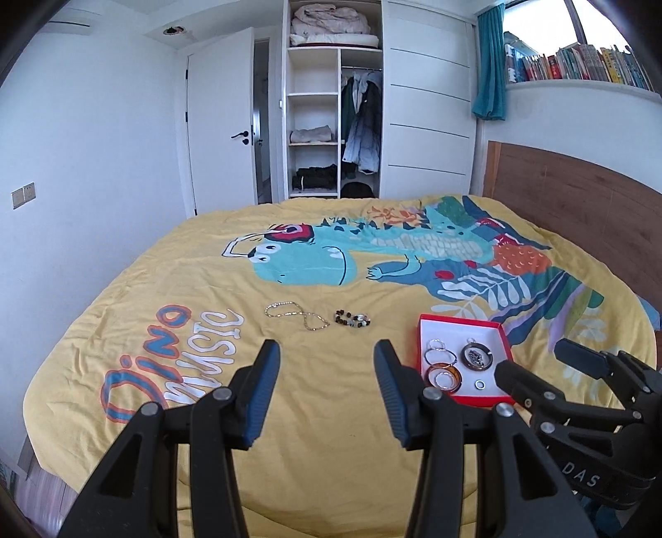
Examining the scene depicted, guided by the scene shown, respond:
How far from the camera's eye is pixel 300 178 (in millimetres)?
1814

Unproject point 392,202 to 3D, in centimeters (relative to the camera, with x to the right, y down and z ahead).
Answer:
(37.5, -44.2, 138.1)

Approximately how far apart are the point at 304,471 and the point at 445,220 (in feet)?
3.920

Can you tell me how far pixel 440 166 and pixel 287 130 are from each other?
1.116 metres

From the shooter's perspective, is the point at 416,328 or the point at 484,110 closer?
the point at 416,328

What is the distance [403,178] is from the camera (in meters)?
1.643

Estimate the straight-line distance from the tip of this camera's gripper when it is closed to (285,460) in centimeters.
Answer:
27.8

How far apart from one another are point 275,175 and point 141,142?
1233mm

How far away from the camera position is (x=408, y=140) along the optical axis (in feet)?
4.918

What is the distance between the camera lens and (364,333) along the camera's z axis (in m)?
0.532

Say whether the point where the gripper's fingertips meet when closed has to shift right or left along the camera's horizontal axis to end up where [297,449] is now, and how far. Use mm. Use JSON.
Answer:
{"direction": "left", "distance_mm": 43}

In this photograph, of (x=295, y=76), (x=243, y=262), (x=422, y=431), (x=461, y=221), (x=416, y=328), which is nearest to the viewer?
(x=422, y=431)

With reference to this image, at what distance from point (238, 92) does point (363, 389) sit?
2.148 meters

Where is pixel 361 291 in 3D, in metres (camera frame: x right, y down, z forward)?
(0.089, 0.033, 0.656)

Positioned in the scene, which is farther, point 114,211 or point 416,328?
point 114,211

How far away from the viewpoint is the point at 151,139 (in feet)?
5.002

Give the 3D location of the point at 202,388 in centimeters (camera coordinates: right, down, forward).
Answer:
(-22.0, 19.3, 37.9)

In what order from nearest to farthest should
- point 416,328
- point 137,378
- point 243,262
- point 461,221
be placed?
point 137,378
point 416,328
point 243,262
point 461,221

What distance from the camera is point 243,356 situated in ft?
1.526

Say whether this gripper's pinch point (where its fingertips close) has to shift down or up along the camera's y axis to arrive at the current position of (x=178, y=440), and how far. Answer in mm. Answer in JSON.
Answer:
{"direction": "down", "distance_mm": 24}

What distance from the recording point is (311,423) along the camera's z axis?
34.9cm

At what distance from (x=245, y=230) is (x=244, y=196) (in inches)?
42.92

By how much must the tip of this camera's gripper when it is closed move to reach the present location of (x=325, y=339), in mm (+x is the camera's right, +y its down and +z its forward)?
(-4, 91, 386)

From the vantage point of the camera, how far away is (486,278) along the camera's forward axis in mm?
690

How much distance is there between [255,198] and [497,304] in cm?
188.1

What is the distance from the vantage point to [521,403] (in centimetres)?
9.3

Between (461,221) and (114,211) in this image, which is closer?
(461,221)
